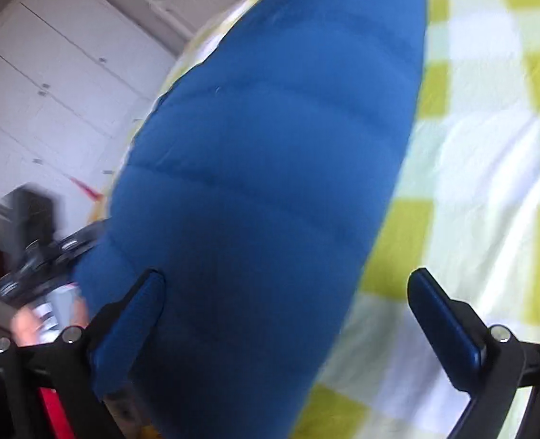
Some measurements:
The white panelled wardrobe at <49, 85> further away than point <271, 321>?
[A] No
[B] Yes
B
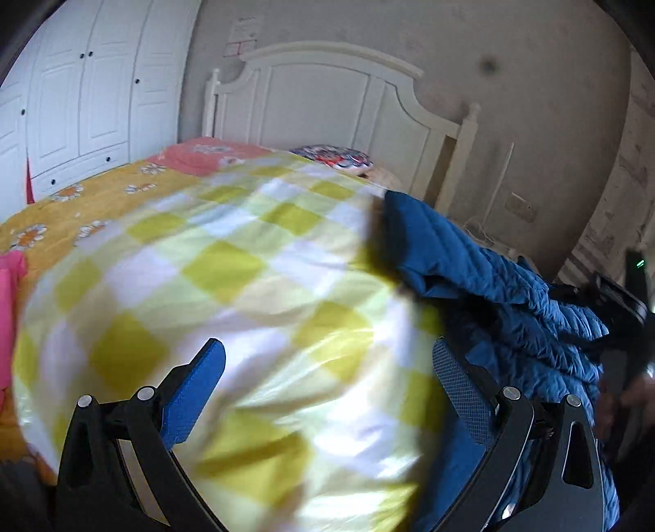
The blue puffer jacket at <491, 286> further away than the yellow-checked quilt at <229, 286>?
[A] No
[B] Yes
B
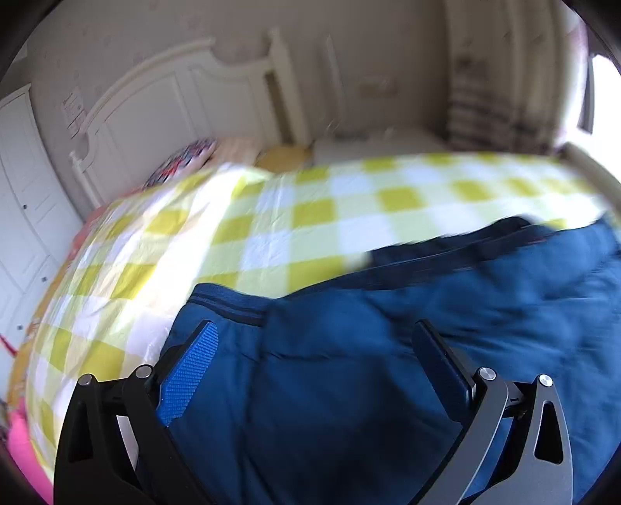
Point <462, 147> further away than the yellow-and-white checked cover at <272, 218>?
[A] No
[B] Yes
B
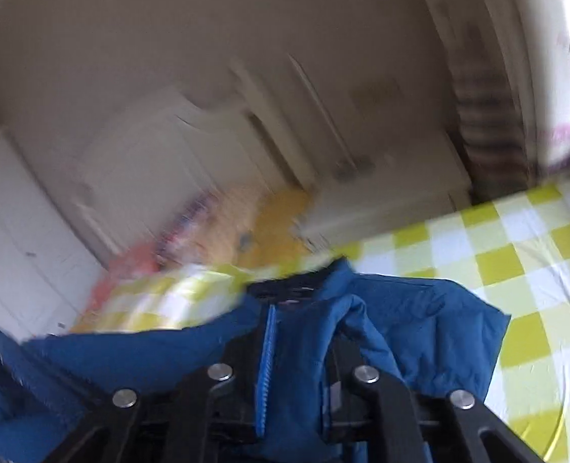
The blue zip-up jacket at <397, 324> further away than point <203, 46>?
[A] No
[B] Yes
A
